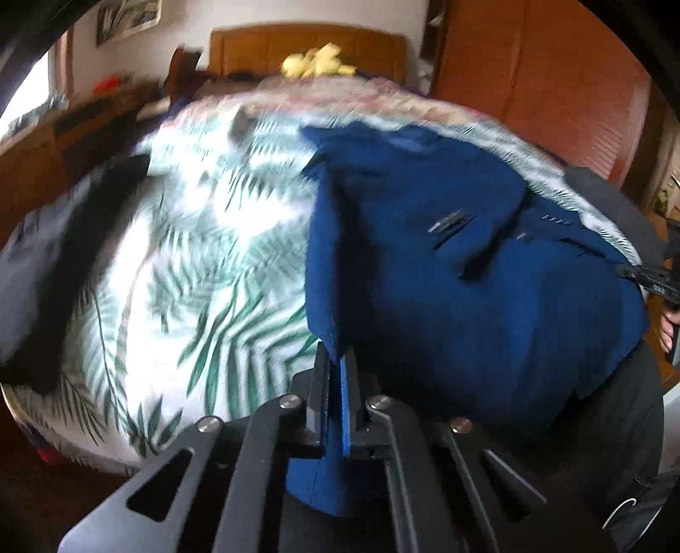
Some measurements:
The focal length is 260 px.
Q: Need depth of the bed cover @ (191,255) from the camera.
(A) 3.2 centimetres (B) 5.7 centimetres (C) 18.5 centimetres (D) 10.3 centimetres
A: (C) 18.5 centimetres
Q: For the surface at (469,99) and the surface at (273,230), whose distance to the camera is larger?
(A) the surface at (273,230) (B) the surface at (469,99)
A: (B) the surface at (469,99)
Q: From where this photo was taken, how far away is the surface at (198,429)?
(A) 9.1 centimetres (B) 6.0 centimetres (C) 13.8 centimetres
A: (B) 6.0 centimetres
